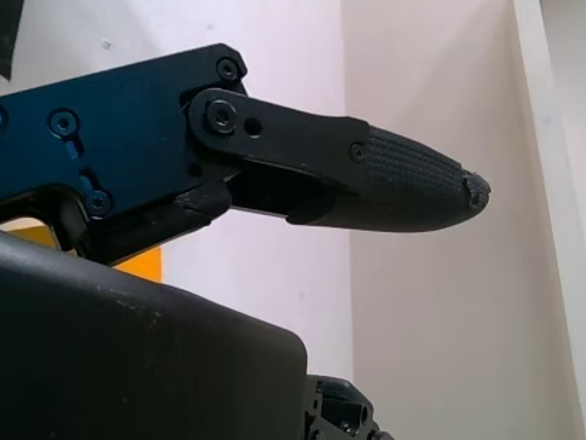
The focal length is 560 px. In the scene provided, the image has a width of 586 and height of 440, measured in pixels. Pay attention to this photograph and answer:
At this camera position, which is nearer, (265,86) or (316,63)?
(265,86)

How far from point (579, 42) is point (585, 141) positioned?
0.431 ft

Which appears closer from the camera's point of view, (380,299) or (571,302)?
(571,302)

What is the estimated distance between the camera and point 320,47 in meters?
0.679

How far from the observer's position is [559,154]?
1.871ft

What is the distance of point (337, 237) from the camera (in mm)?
668

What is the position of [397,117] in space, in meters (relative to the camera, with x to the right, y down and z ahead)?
(0.136, -0.134, 0.734)

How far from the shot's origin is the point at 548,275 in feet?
2.029

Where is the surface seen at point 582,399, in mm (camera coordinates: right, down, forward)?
(259, 160, 520)

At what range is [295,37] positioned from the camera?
0.595 metres

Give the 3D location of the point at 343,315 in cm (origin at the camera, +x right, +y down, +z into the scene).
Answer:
(5.8, 11.0, 65.9)

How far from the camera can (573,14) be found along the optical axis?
719 millimetres

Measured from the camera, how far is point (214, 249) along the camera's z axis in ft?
1.320

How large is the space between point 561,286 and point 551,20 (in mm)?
374

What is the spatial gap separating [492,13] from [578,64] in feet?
0.402

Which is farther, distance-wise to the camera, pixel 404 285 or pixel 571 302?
pixel 404 285

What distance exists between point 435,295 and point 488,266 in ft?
0.219

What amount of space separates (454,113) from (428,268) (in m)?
0.201

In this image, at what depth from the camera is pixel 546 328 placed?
0.612 metres

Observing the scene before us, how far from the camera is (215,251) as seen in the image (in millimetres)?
404

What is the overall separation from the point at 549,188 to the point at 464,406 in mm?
248
